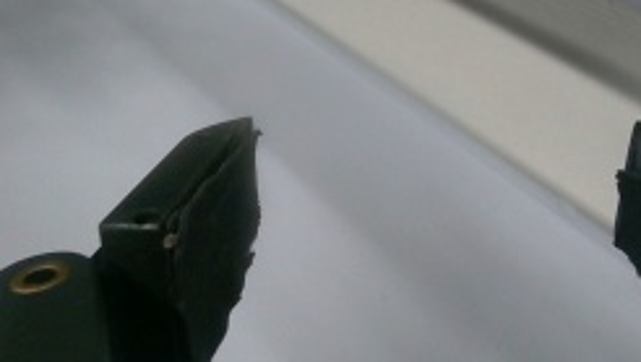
> Let me know how far beyond the surface at (84, 290) the surface at (340, 100) sits along the viewing direction.
28.0 cm.
> Who's closer to the camera, the surface at (14, 37) or the surface at (569, 295)?
The surface at (569, 295).
> Estimate depth: the surface at (501, 329).
25.1 cm.
> The surface at (501, 261): less than 15 cm from camera?
No.
> how far apart the surface at (14, 37) and the surface at (569, 295)
40.2 cm.
> The surface at (134, 48) — depth?
39.8 cm.
